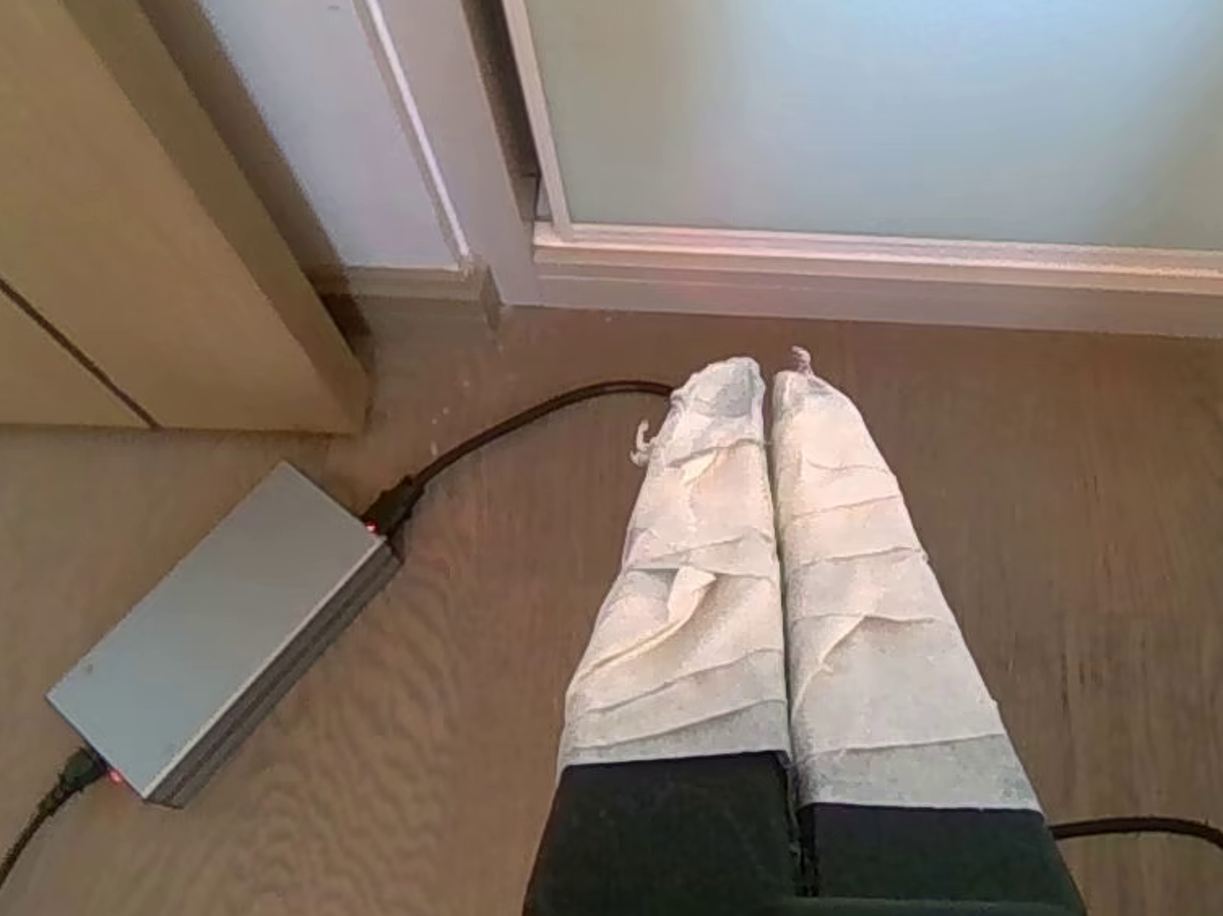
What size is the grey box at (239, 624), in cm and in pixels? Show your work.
Physical span ≈ 21.0 cm
Opposite edges: (106, 758), (348, 515)
Apparent span = √((348 − 106)² + (758 − 515)²) = 343 px
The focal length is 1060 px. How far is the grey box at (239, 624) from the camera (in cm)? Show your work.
Distance from the camera = focal length × physical span ÷ apparent span = 1060 × 21.0 ÷ 343 = 64.9 cm
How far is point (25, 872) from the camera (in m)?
0.683
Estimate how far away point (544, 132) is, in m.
0.675
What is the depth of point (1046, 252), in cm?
75.3
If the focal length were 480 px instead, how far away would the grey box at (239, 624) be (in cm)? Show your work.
Distance from the camera = focal length × physical span ÷ apparent span = 480 × 21.0 ÷ 343 = 29.4 cm
